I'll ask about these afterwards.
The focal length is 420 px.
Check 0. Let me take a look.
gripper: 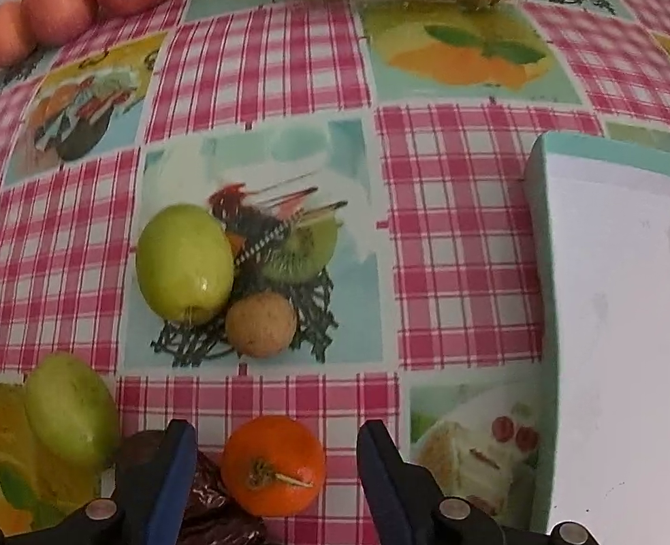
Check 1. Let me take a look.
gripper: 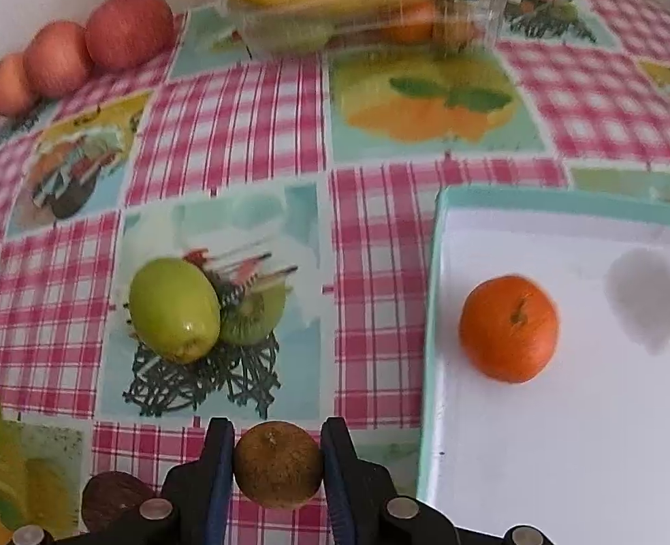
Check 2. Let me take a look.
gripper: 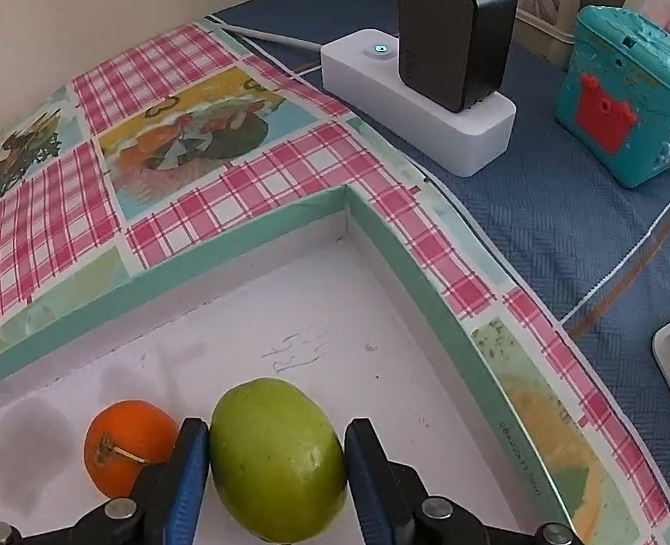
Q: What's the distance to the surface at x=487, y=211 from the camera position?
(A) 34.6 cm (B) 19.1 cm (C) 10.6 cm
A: (B)
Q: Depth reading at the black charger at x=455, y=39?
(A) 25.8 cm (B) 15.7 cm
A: (B)
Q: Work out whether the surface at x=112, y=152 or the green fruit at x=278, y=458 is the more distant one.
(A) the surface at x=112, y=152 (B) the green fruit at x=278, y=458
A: (A)
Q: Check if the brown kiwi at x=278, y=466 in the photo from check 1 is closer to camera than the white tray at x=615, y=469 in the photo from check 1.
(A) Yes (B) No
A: (A)
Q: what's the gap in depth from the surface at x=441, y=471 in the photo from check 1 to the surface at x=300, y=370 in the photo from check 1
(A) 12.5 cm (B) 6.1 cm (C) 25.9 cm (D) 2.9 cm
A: (D)
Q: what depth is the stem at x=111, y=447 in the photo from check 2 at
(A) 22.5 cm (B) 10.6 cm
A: (B)
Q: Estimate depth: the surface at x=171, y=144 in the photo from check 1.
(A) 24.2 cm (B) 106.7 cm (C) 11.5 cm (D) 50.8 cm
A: (A)
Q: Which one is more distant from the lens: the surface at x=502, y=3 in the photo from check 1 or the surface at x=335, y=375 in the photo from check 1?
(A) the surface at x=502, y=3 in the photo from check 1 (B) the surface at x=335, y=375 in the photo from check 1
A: (A)
